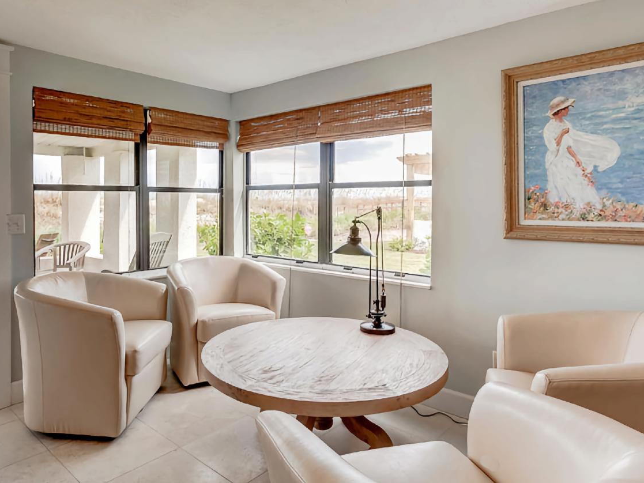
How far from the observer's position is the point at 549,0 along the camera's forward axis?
2.38 meters

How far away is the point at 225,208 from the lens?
4.48 metres

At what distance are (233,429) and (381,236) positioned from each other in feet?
5.67

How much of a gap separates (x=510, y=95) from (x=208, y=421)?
8.92ft

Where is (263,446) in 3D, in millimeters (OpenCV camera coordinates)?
(-158, 551, 1174)

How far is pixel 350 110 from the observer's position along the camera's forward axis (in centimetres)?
353

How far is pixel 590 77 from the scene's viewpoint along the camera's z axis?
2.41 meters

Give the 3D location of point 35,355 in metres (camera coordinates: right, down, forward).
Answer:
(-1.67, 0.67, 2.50)

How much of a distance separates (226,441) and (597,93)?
9.16ft

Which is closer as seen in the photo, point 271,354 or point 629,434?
point 629,434

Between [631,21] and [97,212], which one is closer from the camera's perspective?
[631,21]

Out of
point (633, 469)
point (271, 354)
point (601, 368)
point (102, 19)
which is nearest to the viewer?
point (633, 469)

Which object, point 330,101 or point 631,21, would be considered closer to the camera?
point 631,21

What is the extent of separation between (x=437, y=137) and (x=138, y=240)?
2.64m

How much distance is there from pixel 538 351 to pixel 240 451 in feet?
5.48

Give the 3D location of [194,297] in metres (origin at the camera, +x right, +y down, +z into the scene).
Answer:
(-0.96, 0.42, 3.27)

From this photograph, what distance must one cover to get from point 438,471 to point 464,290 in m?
1.69

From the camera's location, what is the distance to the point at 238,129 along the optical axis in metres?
4.44

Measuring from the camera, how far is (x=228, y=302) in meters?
3.82

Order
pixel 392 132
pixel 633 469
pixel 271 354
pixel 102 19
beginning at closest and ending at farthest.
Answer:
pixel 633 469
pixel 271 354
pixel 102 19
pixel 392 132

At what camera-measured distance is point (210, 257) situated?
386 centimetres

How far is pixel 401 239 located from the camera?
3355mm

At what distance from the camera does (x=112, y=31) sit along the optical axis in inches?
108
